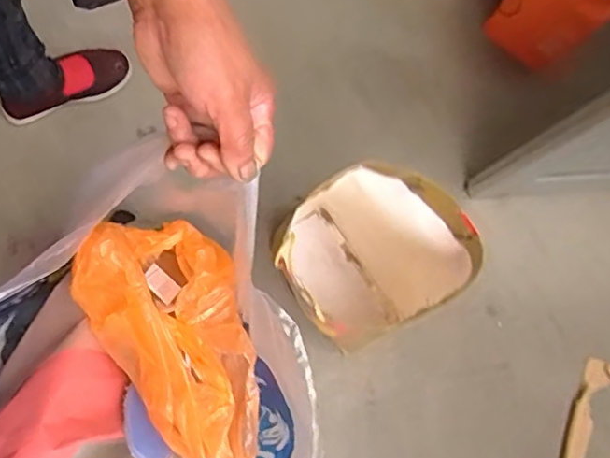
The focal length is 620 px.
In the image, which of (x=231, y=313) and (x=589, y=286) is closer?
(x=231, y=313)

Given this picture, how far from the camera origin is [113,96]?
1043mm

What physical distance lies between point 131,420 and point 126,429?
0.033 feet

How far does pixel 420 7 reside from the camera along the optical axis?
47.69 inches

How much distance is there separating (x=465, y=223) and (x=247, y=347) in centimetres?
34.2

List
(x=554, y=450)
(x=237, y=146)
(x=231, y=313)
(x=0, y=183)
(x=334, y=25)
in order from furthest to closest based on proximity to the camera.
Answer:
(x=334, y=25) → (x=554, y=450) → (x=0, y=183) → (x=231, y=313) → (x=237, y=146)

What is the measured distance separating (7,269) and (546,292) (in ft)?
2.898

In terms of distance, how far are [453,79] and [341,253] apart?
0.378 m

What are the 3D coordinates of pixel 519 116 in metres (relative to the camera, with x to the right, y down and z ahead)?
(0.333, -0.183, 1.121)

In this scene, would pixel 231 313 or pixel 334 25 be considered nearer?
pixel 231 313

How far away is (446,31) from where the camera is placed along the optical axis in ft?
3.937

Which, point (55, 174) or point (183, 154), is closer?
point (183, 154)

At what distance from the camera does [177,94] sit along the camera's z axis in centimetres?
37.5

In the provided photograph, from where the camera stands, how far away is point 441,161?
116.1cm

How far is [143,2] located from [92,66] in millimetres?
739

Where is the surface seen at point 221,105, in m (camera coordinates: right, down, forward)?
(-0.046, -0.066, 0.329)

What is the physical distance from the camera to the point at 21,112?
0.967m

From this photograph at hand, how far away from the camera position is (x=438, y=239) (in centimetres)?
83.8

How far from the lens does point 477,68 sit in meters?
1.182

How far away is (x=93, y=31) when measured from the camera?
109.1 centimetres

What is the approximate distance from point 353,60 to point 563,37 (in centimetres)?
33.1

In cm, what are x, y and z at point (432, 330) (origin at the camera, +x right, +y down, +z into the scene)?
(19.0, 16.4, 105.8)

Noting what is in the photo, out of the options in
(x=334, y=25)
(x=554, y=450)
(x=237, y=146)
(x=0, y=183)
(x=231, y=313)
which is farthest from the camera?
(x=334, y=25)
